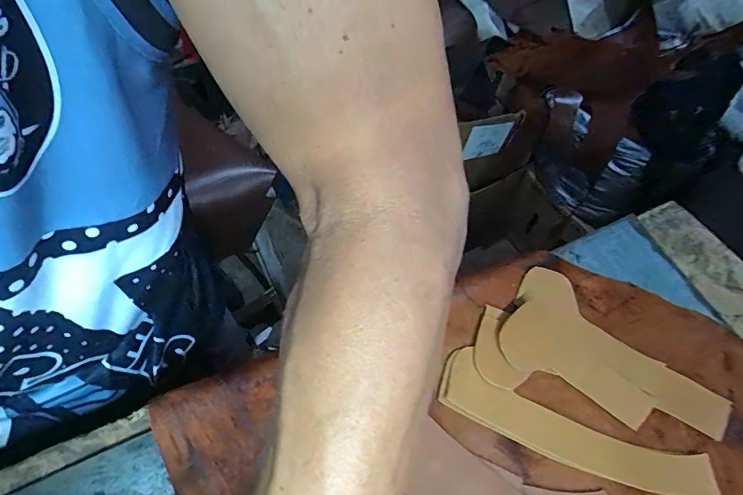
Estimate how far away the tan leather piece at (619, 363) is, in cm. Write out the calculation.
Edge pixels: (514, 311), (729, 422)
Physical size ~ 21.2 cm
Size in the image = sqrt((729 - 514)**2 + (422 - 311)**2) = 242 px
Focal length ~ 440 px
Distance from the camera = focal length * physical size / size in the image = 440 * 21.2 / 242 = 38.5 cm
